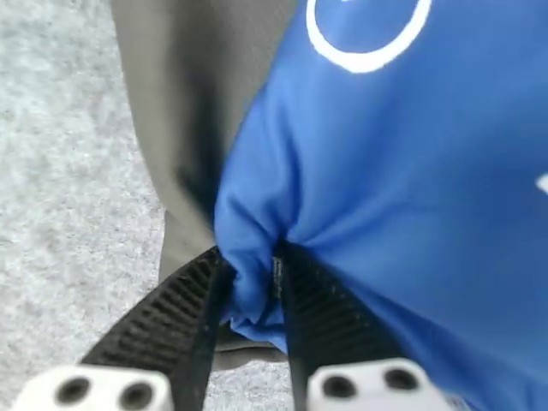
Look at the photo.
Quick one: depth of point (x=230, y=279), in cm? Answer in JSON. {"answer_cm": 12.2}
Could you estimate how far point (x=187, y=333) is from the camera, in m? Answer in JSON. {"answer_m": 0.091}
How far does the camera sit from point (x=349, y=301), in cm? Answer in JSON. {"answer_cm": 10.3}
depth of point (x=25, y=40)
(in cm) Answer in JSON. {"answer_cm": 12.6}
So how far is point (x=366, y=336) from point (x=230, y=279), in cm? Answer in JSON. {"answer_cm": 4.8}
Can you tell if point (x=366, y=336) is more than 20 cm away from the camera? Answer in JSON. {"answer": false}
